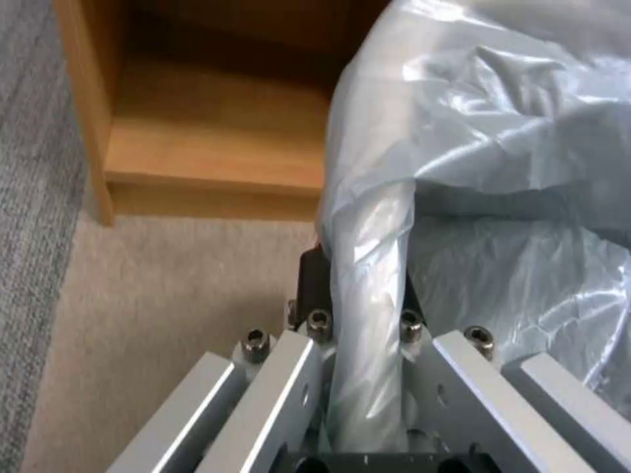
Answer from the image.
Nearer to camera: the point at (193,346), or the point at (274,23)? -> the point at (193,346)
the depth at the point at (234,322)? -> 15.2 inches
Find the depth of the point at (215,113). -> 17.9 inches
how about the point at (342,371), is it farther than 2.2 inches from the camera
True or false? -> true
Estimate how far from the lens the point at (66,410) is. -> 11.7 inches
the depth at the point at (114,433)? -> 11.8 inches
Distance from the point at (274,23) to the point at (342,371)? -> 23.3 inches
Q: distance between the point at (234,322) and the point at (66,410)? -> 6.6 inches
